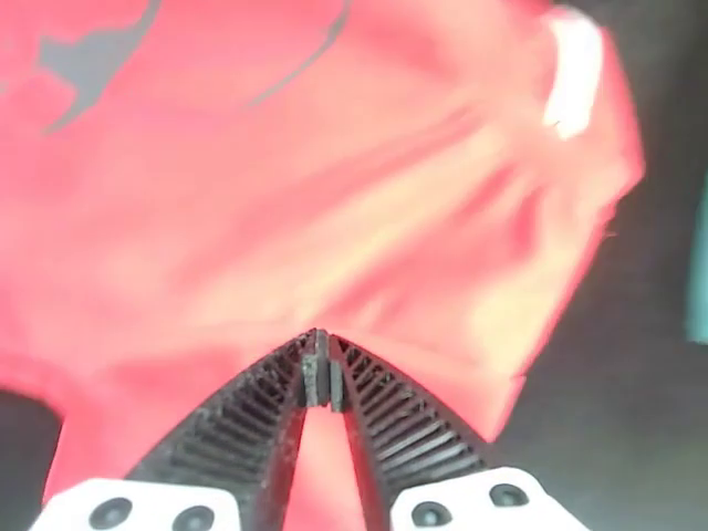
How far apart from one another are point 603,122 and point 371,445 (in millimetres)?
137

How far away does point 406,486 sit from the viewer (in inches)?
3.14

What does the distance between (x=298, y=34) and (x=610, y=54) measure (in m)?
0.10

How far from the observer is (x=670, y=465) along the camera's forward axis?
186 mm

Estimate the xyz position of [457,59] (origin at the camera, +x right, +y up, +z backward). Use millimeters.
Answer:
(29, 65, -157)

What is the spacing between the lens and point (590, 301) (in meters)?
0.18

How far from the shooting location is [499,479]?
79 mm

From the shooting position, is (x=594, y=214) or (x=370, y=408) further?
(x=594, y=214)

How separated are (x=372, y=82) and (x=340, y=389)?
97mm

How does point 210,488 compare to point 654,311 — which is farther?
point 654,311

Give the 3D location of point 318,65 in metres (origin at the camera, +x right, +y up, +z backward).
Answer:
(-0.015, 0.063, -0.159)

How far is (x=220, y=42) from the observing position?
161mm

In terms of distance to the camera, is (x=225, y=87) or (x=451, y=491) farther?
(x=225, y=87)

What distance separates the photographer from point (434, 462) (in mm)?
85

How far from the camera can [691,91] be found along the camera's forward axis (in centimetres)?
17.1

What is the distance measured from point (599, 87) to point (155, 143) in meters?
0.14

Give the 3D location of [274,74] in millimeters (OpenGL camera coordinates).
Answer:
(-29, 61, -160)

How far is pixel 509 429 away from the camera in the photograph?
181 mm

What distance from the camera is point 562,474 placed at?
18.4 cm

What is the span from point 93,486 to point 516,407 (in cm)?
14.3
